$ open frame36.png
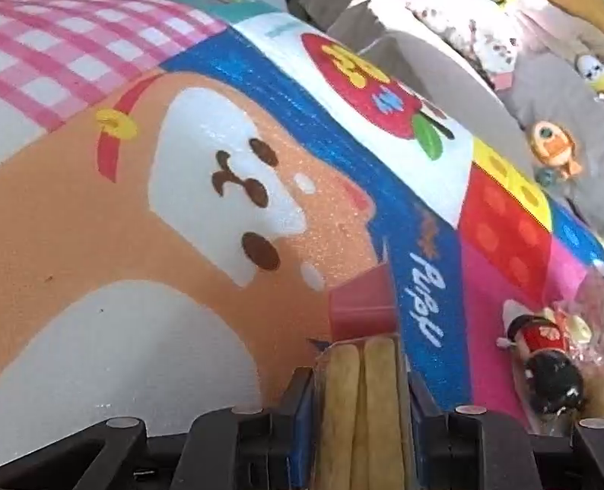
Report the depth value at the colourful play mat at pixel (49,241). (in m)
0.140
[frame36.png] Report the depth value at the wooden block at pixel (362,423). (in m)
0.115
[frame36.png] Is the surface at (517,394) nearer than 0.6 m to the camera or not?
yes
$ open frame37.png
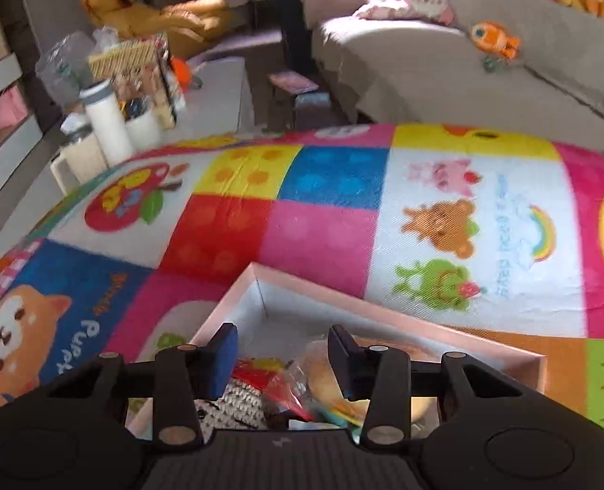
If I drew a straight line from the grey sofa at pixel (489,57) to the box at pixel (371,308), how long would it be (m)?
1.167
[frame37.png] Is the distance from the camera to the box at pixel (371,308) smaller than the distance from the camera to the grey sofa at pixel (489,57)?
yes
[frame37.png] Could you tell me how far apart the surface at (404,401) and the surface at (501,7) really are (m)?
1.528
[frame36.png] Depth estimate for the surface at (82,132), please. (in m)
0.178
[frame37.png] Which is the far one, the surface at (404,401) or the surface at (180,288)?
surface at (180,288)
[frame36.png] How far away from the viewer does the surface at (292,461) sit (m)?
0.097
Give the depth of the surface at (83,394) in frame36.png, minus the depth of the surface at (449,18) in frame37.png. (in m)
-1.175
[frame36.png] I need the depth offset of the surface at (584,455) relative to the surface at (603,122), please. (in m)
-1.453
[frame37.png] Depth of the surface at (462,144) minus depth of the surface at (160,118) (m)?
-0.417
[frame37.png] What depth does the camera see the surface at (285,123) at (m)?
1.377
